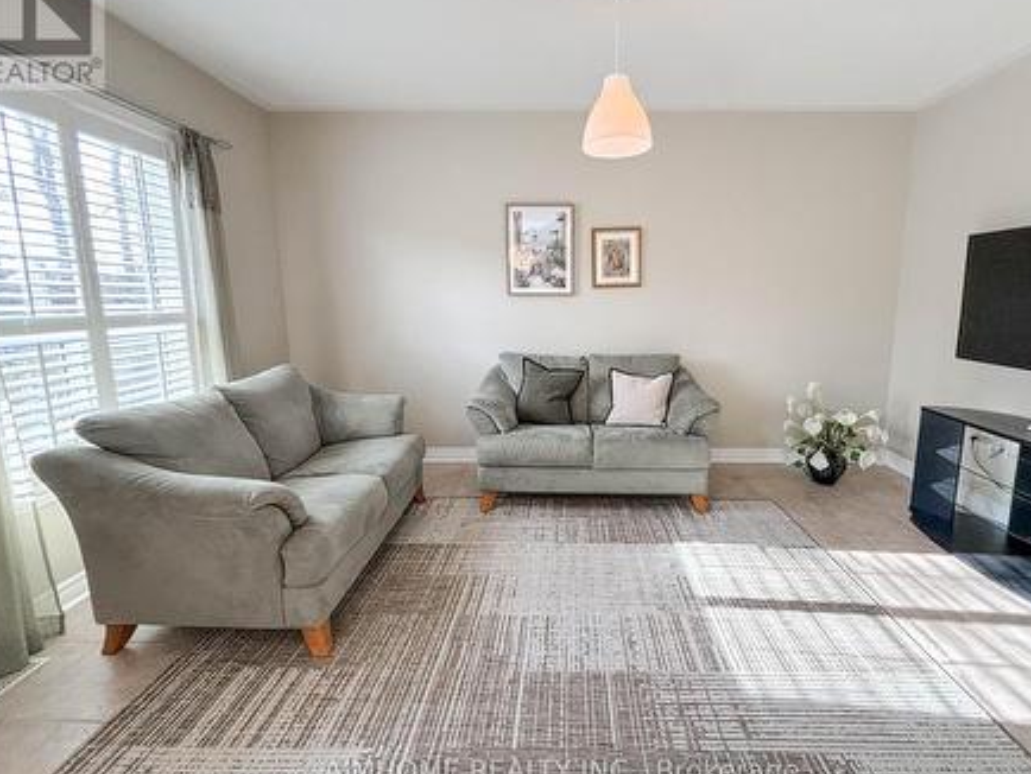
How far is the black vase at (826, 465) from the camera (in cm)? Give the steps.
Opposite edges: (804, 467), (847, 467)
True span: about 29.4 cm
Span in the image = 847 - 804 = 43 px
Focal length: about 490 px
Depth = focal length * true span / span in the image = 490 * 29.4 / 43 = 335.0 cm
